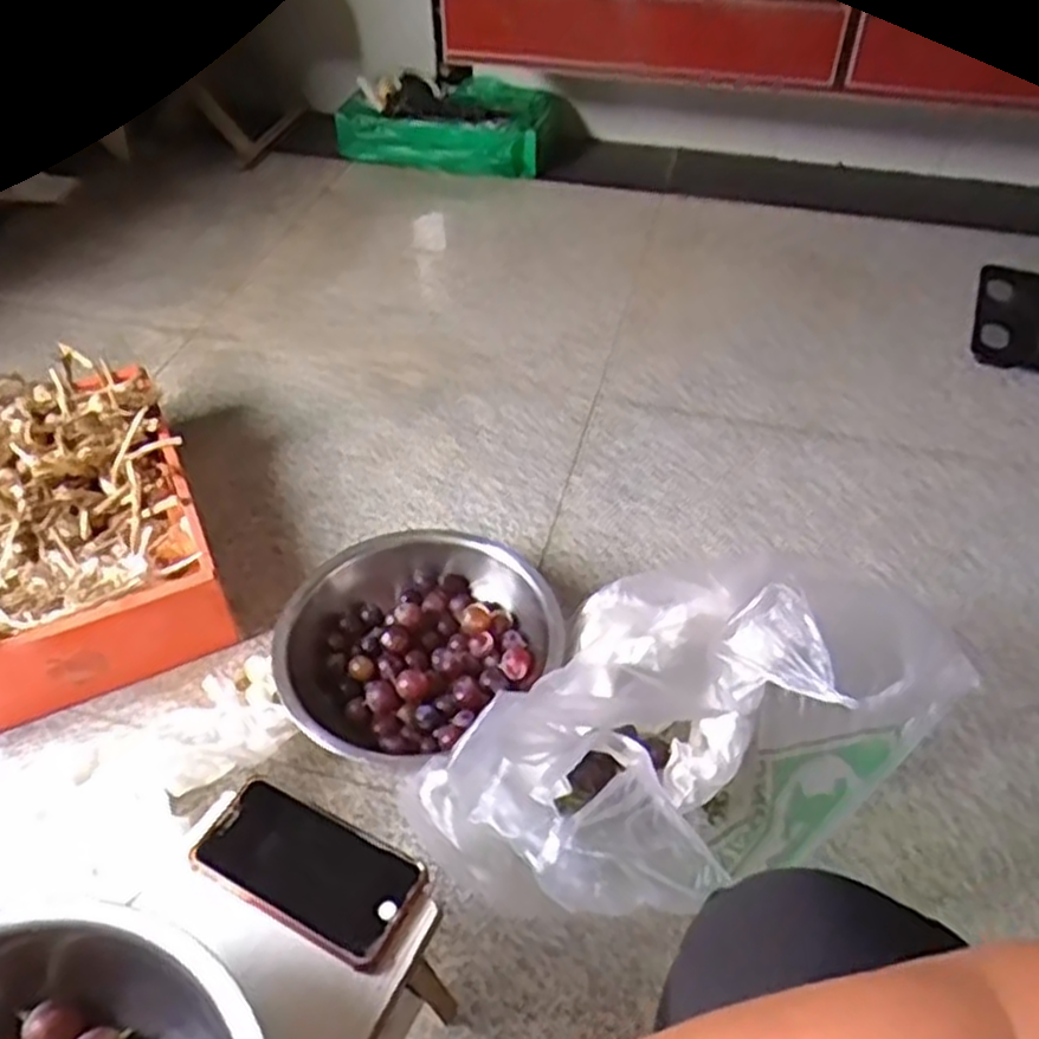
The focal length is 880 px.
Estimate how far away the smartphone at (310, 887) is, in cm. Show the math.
Edge pixels: (219, 816), (399, 925)
True size across the line of sight ≈ 13.0 cm
Size in the image = √((399 - 219)² + (925 - 816)²) = 210 px
Depth = focal length × true size / size in the image = 880 × 13.0 / 210 = 54.5 cm
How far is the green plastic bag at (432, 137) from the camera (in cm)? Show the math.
Edge pixels: (334, 114), (554, 130)
True size across the line of sight ≈ 42.7 cm
Size in the image = √((554 - 334)² + (130 - 114)²) = 221 px
Depth = focal length × true size / size in the image = 880 × 42.7 / 221 = 170.0 cm
